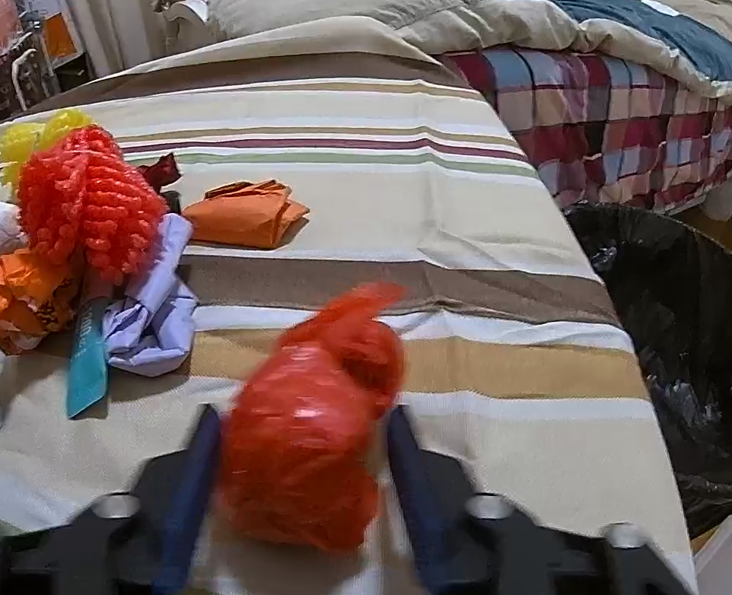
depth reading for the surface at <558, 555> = 6.9 centimeters.
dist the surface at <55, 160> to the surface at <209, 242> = 8.4 centimeters.
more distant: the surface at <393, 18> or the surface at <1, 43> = The surface at <1, 43>.
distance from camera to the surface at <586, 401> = 15.1 centimeters.
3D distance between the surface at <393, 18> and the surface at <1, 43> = 115.0 centimeters.
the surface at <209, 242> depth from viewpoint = 21.3 centimeters.
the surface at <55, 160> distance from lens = 14.7 centimeters.
